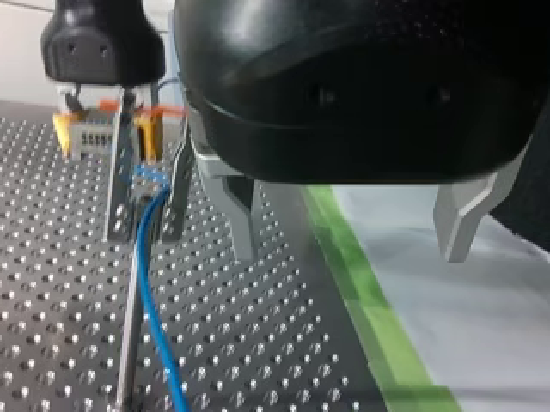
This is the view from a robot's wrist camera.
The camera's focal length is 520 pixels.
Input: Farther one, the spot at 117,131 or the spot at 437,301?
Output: The spot at 437,301
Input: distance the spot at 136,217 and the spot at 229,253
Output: 8.3 in
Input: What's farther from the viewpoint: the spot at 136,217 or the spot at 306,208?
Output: The spot at 306,208
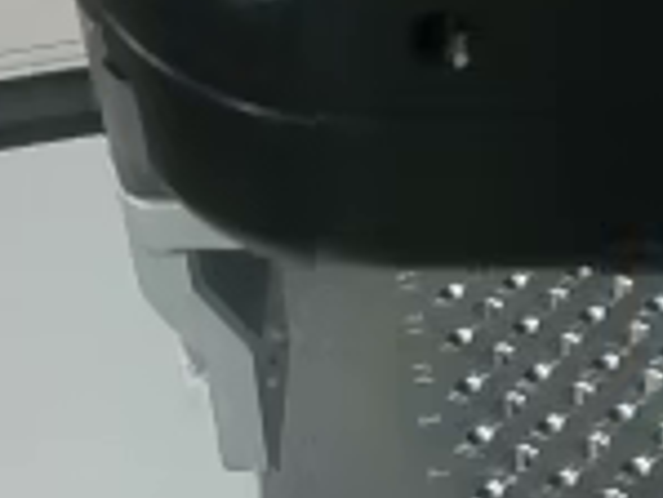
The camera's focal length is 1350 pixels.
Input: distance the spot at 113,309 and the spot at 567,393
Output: 6.4 in
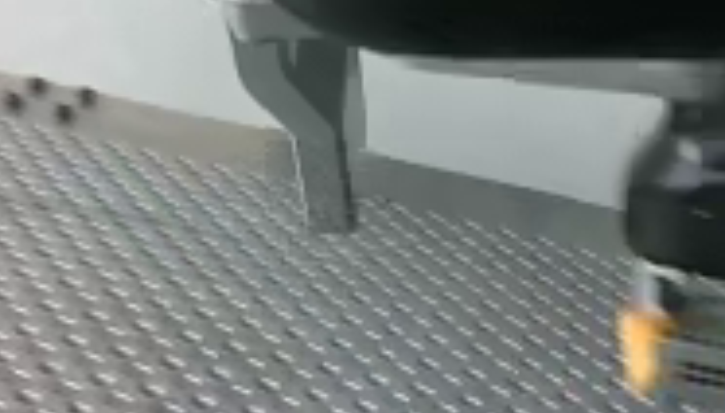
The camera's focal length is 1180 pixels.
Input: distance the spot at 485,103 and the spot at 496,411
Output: 25.5 in
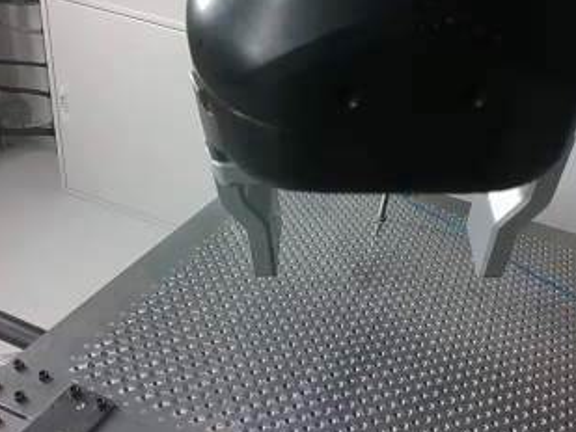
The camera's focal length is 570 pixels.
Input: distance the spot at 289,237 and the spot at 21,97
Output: 72.3 in
